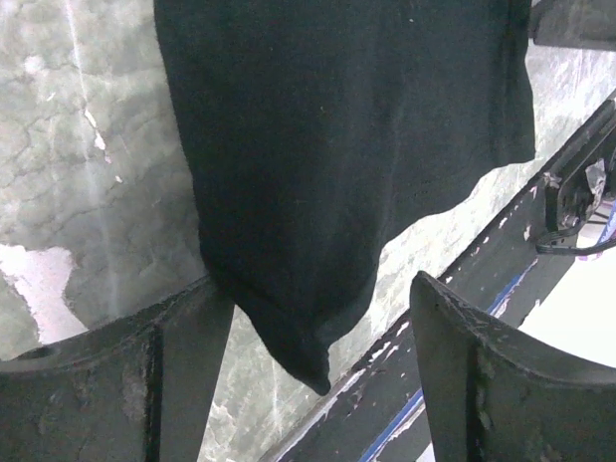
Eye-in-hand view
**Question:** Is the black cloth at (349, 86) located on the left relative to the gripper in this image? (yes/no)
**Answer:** No

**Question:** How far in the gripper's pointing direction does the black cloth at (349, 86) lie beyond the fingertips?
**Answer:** ~4.4 cm

